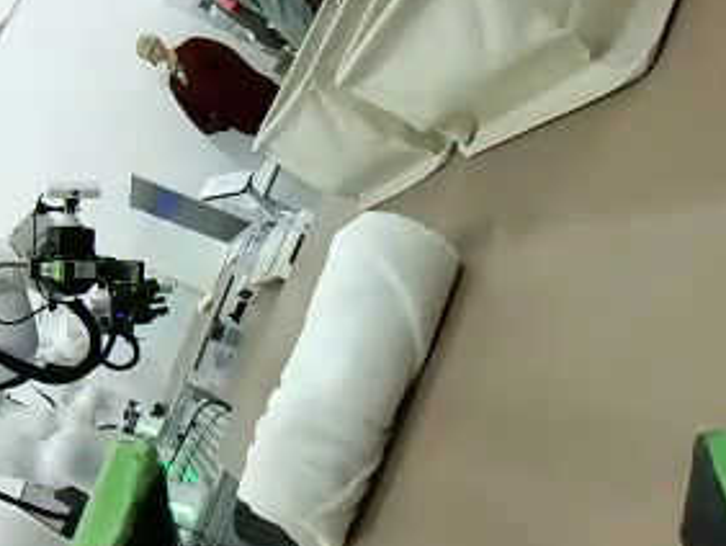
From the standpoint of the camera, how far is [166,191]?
257.6cm

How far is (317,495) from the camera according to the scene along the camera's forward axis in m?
0.563

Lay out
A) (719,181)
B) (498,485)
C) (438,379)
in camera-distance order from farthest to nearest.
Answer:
(438,379)
(498,485)
(719,181)

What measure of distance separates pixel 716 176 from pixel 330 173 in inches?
23.27

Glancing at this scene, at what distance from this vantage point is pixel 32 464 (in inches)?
78.82

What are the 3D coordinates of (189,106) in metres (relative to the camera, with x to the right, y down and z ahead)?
(-1.117, -1.044, 5.823)

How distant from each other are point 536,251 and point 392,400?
13.8 cm

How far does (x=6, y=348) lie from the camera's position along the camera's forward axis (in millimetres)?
1184

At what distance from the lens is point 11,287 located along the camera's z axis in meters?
1.192

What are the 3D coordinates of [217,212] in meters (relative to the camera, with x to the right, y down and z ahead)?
(-0.423, -0.172, 2.683)

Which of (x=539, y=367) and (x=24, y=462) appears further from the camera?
(x=24, y=462)

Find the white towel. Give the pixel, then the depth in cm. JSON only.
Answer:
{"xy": [348, 382], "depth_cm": 56.8}

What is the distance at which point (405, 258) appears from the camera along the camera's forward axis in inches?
22.93

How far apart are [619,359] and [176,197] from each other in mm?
2318

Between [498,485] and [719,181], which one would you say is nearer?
[719,181]

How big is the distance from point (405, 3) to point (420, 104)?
14.1 cm

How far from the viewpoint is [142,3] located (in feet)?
19.096

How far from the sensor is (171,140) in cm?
579.9
